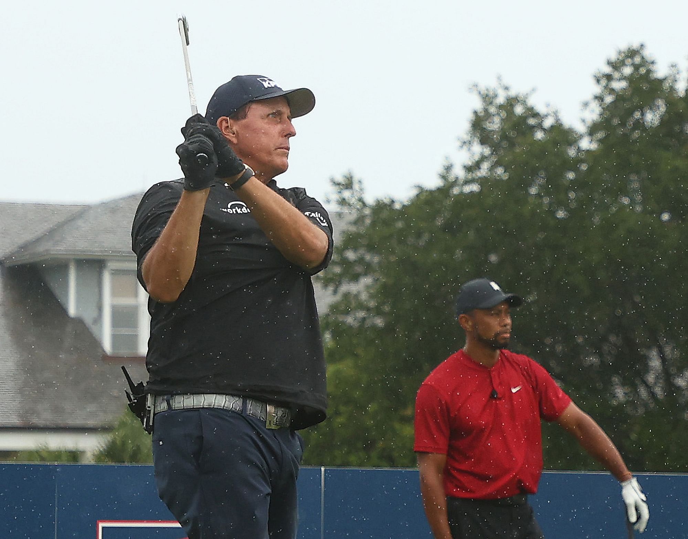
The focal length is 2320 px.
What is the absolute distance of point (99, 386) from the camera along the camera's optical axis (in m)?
51.0

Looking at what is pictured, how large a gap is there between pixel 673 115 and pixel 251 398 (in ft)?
119

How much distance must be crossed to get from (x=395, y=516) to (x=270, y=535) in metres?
7.43

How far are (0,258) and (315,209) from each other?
160ft

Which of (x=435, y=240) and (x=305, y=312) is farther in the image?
(x=435, y=240)

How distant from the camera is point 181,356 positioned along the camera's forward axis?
5.86 m

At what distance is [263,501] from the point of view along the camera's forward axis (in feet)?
18.9

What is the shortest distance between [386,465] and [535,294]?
4.03 meters

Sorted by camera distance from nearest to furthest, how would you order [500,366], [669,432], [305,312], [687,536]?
[305,312] → [500,366] → [687,536] → [669,432]

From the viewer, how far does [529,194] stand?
138ft

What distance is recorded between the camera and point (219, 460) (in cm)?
571

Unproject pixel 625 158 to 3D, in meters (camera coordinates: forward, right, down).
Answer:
(40.53, 4.93, -1.95)

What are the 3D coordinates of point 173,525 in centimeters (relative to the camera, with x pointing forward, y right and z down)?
(1313, -97, 145)

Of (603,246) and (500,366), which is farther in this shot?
(603,246)

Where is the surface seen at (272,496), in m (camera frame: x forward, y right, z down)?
(6.09, -0.19, 0.60)

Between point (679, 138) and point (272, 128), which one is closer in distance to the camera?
point (272, 128)

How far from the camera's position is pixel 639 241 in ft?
129

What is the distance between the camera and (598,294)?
4094cm

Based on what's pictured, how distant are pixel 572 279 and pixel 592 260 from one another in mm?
891

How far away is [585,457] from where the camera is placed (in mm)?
38812

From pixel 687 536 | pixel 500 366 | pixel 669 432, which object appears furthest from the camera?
pixel 669 432

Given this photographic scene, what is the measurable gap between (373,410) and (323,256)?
35.0m

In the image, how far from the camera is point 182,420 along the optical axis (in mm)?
5789
